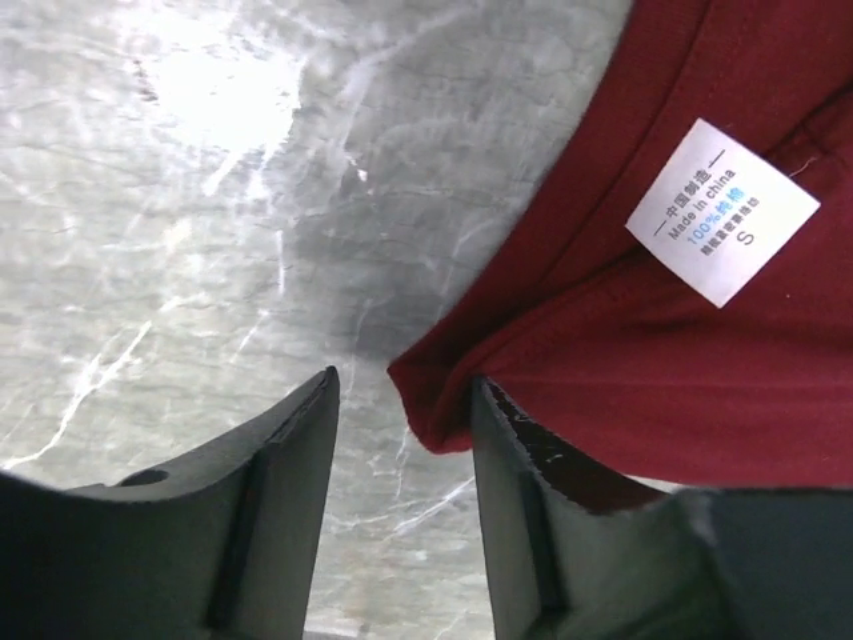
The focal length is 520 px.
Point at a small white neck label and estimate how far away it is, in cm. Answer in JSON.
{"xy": [717, 212], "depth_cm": 11.8}
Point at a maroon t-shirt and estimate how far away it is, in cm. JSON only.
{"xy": [673, 387], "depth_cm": 16.5}
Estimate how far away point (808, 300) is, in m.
0.147
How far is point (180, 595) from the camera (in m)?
0.061
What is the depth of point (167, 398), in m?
0.173
